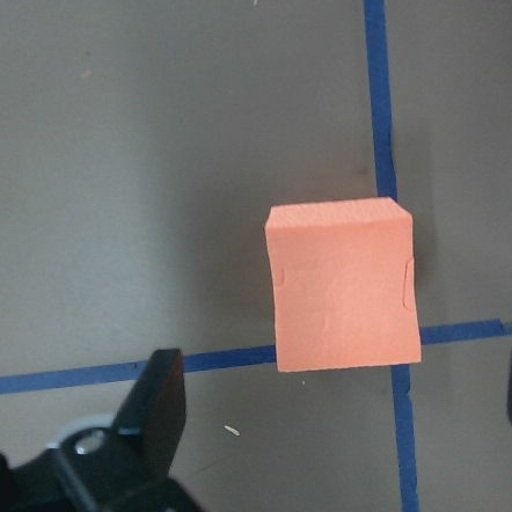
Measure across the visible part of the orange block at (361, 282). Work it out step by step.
Actual size ≈ 5.8 cm
Opposite edges: (274, 289), (413, 279)
Apparent size = √((413 − 274)² + (289 − 279)²) = 139 px
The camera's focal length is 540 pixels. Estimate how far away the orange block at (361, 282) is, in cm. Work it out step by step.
Depth = focal length × actual size / apparent size = 540 × 5.8 / 139 = 22.5 cm
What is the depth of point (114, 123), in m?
0.268
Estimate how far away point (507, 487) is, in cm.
30.8
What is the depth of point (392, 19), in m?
0.262
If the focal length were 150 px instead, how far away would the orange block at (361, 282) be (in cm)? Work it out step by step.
Depth = focal length × actual size / apparent size = 150 × 5.8 / 139 = 6.3 cm
